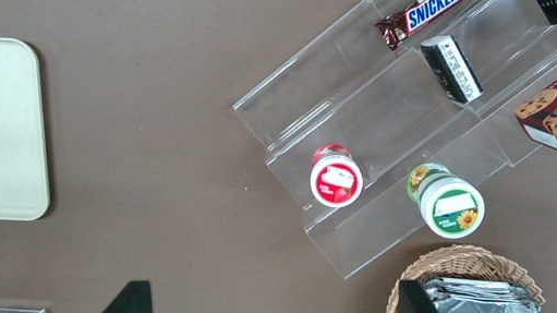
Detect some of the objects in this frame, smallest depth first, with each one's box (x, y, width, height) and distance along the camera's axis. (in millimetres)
white red-labeled jar: [407, 162, 78, 77]; 371 mm
white red-labeled jar: [310, 143, 53, 65]; 404 mm
chocolate candy bar: [421, 35, 62, 69]; 429 mm

